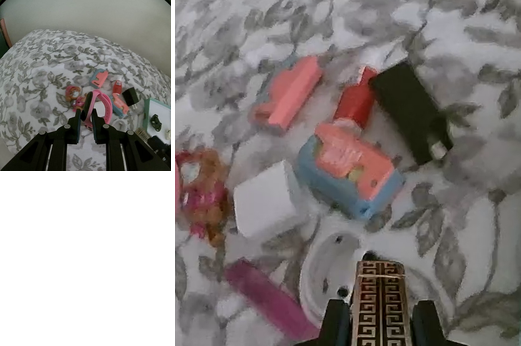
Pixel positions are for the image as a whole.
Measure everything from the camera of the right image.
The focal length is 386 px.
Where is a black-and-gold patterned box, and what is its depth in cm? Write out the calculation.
Pixel: (383, 333)
Edges: (351, 336), (412, 336)
Apparent size = 412 − 351 = 61 px
Actual size ≈ 1.7 cm
Depth = focal length × actual size / apparent size = 386 × 1.7 / 61 = 10.8 cm
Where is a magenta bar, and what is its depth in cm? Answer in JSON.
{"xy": [269, 298], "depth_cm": 22.4}
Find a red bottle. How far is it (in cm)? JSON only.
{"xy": [357, 101], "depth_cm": 25.3}
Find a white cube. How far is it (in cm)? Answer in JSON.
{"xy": [263, 204], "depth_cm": 23.4}
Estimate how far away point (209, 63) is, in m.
0.39
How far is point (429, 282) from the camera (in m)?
0.20
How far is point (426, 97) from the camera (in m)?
0.21
